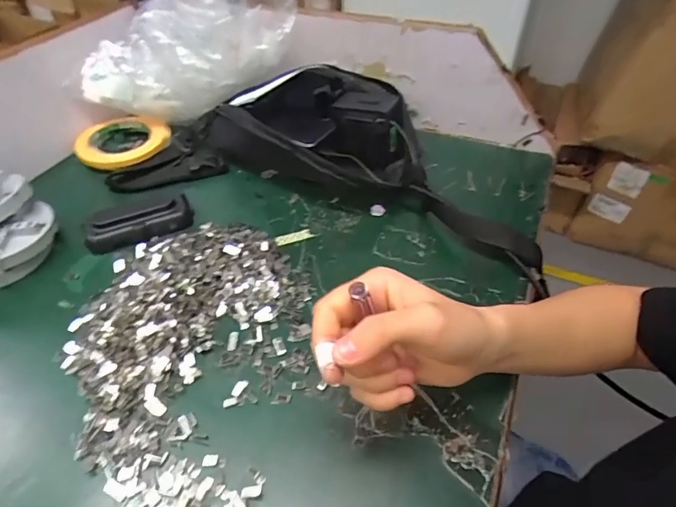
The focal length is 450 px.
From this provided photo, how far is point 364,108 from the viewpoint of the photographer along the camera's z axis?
496 mm

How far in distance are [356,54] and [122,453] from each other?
0.568 meters

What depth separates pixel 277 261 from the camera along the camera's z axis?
0.427 meters

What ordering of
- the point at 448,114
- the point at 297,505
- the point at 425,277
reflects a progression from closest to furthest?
1. the point at 297,505
2. the point at 425,277
3. the point at 448,114

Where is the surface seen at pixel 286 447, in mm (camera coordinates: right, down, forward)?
(-36, 135, 311)

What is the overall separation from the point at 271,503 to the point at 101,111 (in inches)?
20.71

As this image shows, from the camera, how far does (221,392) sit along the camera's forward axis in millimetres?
343

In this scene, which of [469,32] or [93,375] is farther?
[469,32]

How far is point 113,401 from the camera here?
33.5cm

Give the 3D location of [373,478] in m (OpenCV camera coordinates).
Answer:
(0.024, 0.151, 0.299)

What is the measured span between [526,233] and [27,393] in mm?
465

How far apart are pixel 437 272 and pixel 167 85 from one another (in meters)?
0.391

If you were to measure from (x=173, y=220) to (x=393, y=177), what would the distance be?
0.243 meters

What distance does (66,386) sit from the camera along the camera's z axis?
0.346 meters

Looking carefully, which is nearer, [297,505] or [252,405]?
[297,505]

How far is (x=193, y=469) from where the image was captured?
30.1cm

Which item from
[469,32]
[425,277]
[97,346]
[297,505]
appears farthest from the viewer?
[469,32]

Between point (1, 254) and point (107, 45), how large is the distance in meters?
0.291

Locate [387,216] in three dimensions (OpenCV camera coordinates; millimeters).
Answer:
(54, -39, 481)

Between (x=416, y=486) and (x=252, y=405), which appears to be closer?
(x=416, y=486)

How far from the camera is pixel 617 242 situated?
1.462m

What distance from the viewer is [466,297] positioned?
0.407m

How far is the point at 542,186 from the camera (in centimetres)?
51.9
